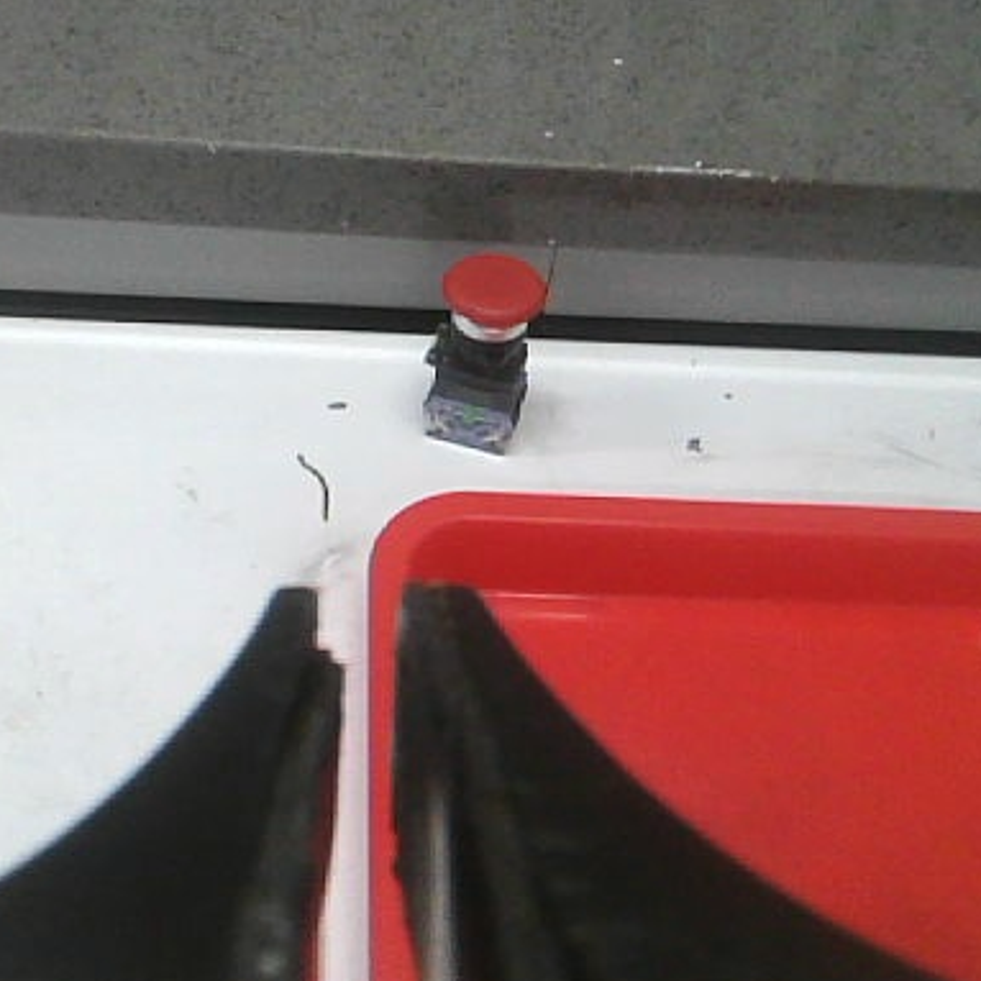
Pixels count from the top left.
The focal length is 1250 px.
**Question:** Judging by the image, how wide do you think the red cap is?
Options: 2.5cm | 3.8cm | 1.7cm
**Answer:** 3.8cm

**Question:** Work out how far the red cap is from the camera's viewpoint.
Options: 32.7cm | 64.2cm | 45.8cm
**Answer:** 45.8cm

